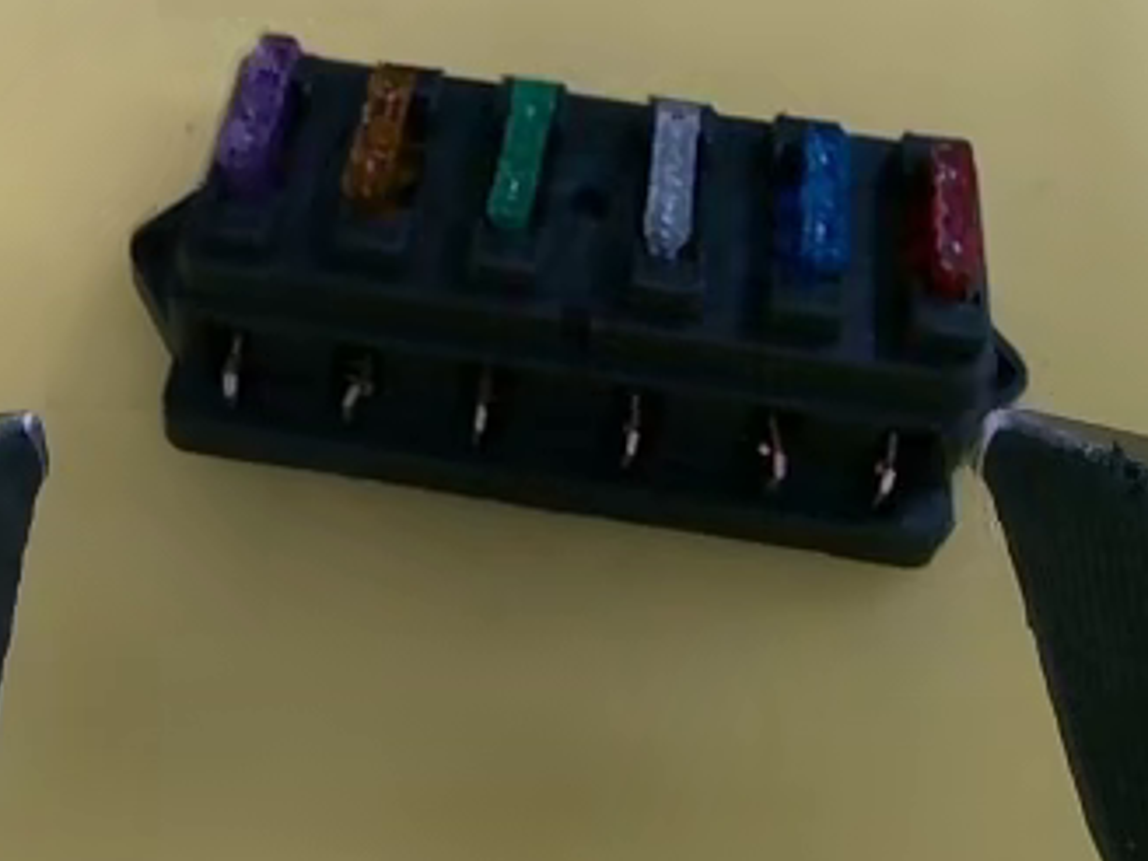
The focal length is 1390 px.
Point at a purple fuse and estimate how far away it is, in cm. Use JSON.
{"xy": [253, 127], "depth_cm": 15.8}
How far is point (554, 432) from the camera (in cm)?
16.0
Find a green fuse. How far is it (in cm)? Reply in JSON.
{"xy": [533, 99], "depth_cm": 15.8}
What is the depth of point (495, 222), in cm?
15.1
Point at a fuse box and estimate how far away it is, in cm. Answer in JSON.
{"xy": [680, 316], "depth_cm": 14.8}
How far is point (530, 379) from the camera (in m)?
0.157
